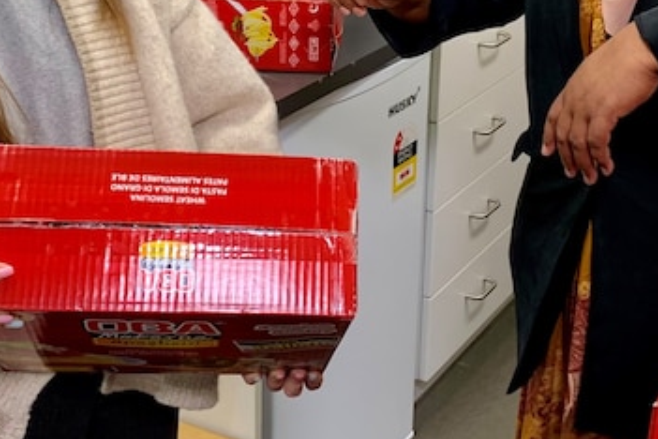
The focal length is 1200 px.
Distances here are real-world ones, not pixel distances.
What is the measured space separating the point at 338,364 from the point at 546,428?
2.46ft

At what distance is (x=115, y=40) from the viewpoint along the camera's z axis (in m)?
1.23

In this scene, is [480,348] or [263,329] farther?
[480,348]

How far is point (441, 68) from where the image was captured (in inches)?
95.0

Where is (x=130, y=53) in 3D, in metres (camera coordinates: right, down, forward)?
(-0.20, -0.17, 1.25)

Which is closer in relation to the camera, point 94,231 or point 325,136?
point 94,231

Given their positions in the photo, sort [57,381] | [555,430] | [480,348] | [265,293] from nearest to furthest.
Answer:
[265,293]
[57,381]
[555,430]
[480,348]

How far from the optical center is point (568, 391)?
1491 mm

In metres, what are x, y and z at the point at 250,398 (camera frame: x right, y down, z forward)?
(-0.12, 0.28, 1.98)

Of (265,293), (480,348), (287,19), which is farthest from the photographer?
(480,348)

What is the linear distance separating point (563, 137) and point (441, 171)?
4.40 ft

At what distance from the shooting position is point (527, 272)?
1485 mm

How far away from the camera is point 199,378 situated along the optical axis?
1.32 meters

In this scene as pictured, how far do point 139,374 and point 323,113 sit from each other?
31.5 inches

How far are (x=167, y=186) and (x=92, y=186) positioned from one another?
0.21 ft

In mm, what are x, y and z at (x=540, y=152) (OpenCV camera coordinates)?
(254, -79, 1430)

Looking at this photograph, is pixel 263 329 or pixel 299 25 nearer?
pixel 263 329

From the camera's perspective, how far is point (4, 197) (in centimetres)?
105

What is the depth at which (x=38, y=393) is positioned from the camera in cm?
124

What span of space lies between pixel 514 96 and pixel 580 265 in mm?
1450

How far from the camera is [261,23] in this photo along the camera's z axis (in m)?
1.92

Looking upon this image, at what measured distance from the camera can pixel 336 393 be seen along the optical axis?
228cm

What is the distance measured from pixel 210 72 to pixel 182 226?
0.36m
